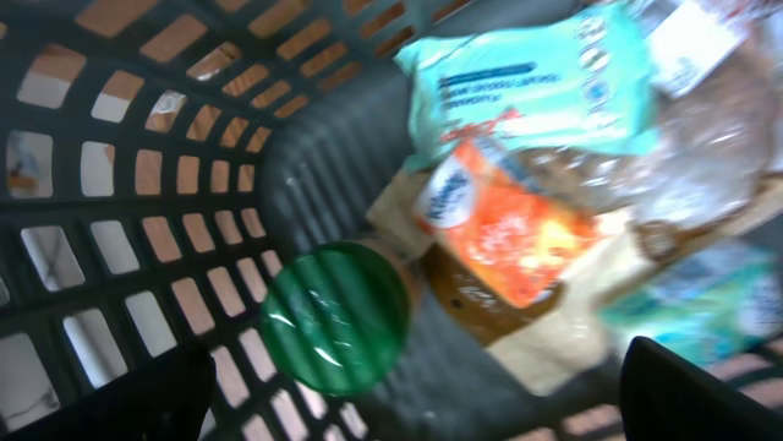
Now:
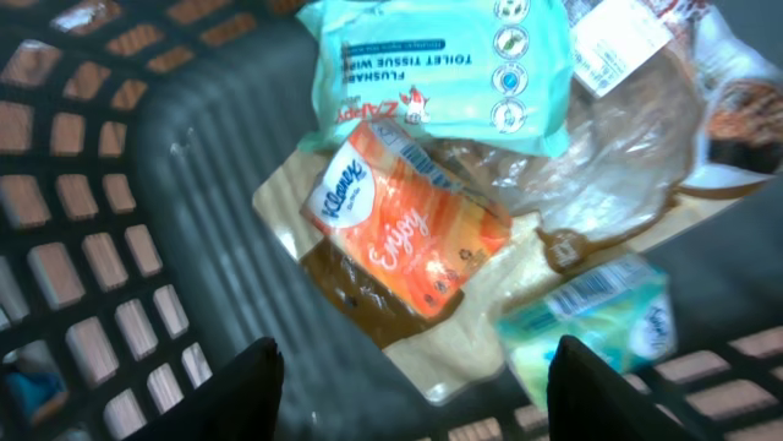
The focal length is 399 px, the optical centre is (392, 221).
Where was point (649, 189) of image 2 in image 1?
[735, 176]
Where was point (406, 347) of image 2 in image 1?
[510, 342]
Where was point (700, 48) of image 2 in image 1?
[773, 43]
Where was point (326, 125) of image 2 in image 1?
[427, 147]
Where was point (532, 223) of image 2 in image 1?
[623, 217]
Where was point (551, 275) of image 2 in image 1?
[647, 264]
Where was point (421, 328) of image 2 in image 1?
[523, 323]
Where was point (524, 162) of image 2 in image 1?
[612, 162]
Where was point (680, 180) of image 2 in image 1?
[766, 166]
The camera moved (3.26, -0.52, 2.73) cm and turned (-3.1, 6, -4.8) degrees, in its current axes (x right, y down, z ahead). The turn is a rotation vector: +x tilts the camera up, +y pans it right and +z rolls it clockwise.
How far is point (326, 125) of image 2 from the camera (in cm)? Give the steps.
Match in image 1: (427, 147)
Lens distortion: small
Corrected for the turn = (427, 147) rotated by (3.1, -6, 4.8) degrees = (392, 126)
Shift in x = 392 - 326 = 66 px
Pixels from centre = 392 - 392 = 0 px
Depth = (focal length × move right - pixels from centre × move ahead) / shift = (399 × 3.26 - 0 × 2.73) / 66 = (1300.74 - 0) / 66 = 1300.74 / 66 = 19.7 cm
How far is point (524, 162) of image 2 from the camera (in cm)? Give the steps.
Match in image 1: (612, 162)
Lens distortion: small
Corrected for the turn = (612, 162) rotated by (3.1, -6, 4.8) degrees = (567, 160)
Shift in x = 567 - 524 = 43 px
Pixels from centre = 567 - 392 = 175 px
Depth = (focal length × move right - pixels from centre × move ahead) / shift = (399 × 3.26 - 175 × 2.73) / 43 = (1300.74 - 477.75) / 43 = 822.99 / 43 = 19.1 cm
